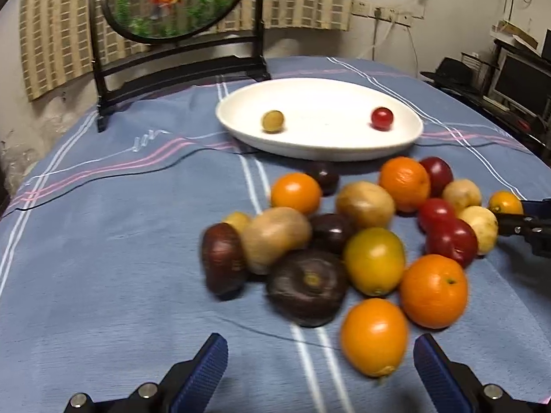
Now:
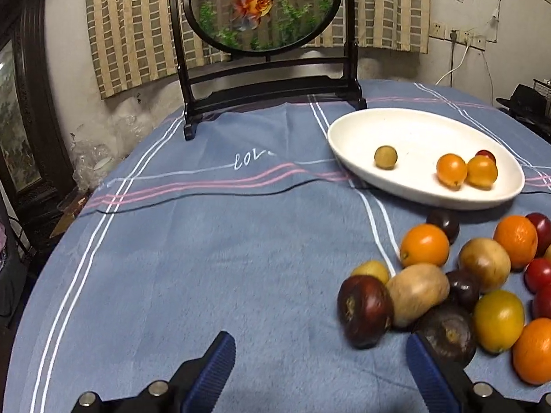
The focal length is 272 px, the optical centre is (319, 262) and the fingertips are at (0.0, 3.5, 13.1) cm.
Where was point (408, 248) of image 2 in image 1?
[275, 198]
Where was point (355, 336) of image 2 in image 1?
[212, 284]
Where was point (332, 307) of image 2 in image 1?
[199, 262]
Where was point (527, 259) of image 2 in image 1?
[417, 200]
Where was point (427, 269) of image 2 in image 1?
[280, 211]
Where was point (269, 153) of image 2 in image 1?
[164, 132]
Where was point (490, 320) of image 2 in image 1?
[360, 259]
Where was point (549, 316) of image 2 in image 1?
[441, 253]
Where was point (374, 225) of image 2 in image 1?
[250, 183]
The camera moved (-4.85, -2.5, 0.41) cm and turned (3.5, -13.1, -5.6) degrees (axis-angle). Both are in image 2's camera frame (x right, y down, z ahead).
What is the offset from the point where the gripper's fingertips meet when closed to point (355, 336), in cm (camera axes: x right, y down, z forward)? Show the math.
Same point in image 1: (212, 284)
Lens distortion: too large to triangulate
Depth: about 14.9 cm
Right of the camera = (x - centre x) * depth / focal length = (355 - 319) * 14.9 / 272 = 2.0 cm
Down from the camera = (y - centre y) * depth / focal length = (336 - 262) * 14.9 / 272 = 4.1 cm
From the fingertips = (right, down, depth) - fingertips = (2.0, 4.1, 14.9) - (0.0, 3.5, 13.1) = (2.0, 0.6, 1.8) cm
Is that point where the fingertips would close? no
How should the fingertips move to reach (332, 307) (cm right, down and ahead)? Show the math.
Same point in image 1: (199, 262)
Lens distortion: too large to triangulate
Depth: about 18.3 cm
Right of the camera = (x - centre x) * depth / focal length = (332 - 319) * 18.3 / 272 = 0.9 cm
Down from the camera = (y - centre y) * depth / focal length = (307 - 262) * 18.3 / 272 = 3.0 cm
From the fingertips = (right, down, depth) - fingertips = (0.9, 3.0, 18.3) - (0.0, 3.5, 13.1) = (0.9, -0.5, 5.2) cm
Is that point where the fingertips would close? no
